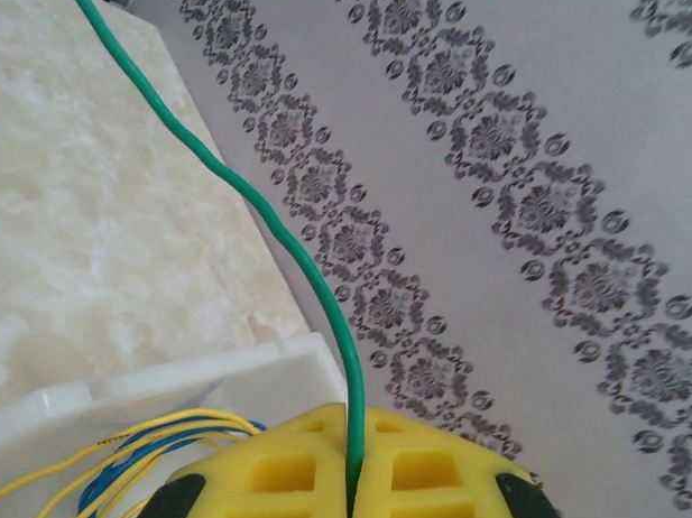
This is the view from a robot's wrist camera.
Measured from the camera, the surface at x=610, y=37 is 26.5 centimetres away.
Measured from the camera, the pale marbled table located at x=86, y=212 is 27.0 centimetres away.
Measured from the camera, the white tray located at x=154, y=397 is 15.4 centimetres away.
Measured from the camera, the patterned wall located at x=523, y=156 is 29.1 centimetres away.
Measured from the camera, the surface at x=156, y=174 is 33.6 centimetres away.
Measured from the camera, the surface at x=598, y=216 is 27.1 centimetres away.
